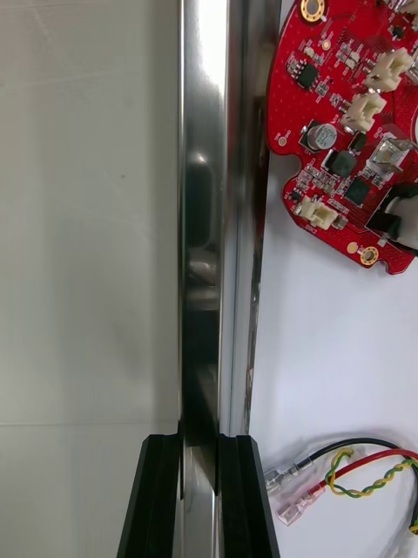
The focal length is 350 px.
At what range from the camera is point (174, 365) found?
124 mm

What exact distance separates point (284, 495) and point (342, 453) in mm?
30

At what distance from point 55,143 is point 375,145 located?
0.093m

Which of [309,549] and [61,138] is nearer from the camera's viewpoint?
[61,138]

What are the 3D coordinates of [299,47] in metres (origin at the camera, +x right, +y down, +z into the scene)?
(0.024, -0.057, 0.084)

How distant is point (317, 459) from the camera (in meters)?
0.133

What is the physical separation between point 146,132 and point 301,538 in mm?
171

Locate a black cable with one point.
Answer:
(362, 441)

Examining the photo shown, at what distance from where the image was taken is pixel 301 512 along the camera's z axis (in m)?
0.141

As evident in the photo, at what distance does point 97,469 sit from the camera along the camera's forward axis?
0.444 feet

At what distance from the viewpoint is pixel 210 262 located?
8.3cm

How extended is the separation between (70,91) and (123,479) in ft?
0.462

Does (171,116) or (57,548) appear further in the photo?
(57,548)

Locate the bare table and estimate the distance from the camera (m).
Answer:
[86,261], 0.113 m

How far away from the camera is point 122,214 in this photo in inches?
4.29

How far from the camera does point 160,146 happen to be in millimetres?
104

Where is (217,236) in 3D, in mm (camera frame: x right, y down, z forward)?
(4, -10, 81)

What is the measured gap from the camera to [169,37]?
0.097 meters
